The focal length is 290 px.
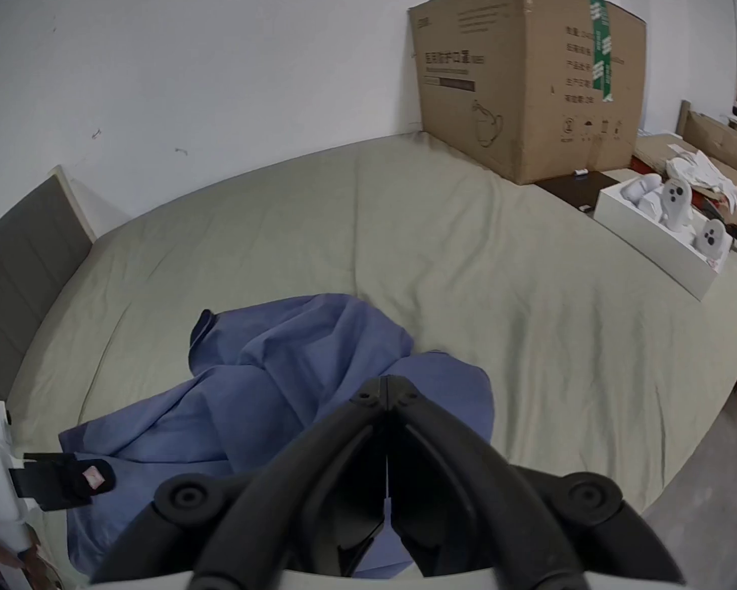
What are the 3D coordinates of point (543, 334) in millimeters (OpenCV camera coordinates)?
(211, 53, 305)

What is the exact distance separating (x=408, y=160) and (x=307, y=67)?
20.07 inches

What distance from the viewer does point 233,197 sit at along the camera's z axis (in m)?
0.76

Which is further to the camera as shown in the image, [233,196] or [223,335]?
[233,196]

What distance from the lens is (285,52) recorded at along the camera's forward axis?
0.70 m

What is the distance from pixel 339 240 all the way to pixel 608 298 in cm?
45.3

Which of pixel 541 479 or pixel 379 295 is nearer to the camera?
pixel 541 479

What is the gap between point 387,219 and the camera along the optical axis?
53.3 centimetres

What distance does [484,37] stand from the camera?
44.3cm

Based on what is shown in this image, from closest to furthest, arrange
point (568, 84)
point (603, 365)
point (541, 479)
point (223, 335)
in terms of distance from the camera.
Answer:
1. point (541, 479)
2. point (603, 365)
3. point (223, 335)
4. point (568, 84)

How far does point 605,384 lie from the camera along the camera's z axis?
0.24 metres

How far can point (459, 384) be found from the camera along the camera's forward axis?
0.24m

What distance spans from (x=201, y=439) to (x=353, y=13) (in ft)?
3.86

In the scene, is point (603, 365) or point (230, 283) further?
point (230, 283)

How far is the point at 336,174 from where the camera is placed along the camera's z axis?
29.52 inches

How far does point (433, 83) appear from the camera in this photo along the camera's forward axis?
2.510 feet

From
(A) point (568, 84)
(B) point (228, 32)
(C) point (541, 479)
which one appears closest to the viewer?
(C) point (541, 479)

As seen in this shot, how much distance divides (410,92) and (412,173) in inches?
20.14

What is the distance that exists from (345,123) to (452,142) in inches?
15.99

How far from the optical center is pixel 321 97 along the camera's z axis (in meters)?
0.85

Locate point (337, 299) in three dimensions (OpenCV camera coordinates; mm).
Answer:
(-39, 6, 360)

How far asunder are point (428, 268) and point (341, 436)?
0.37 metres

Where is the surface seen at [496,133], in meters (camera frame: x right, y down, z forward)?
(0.316, -0.393, 0.585)
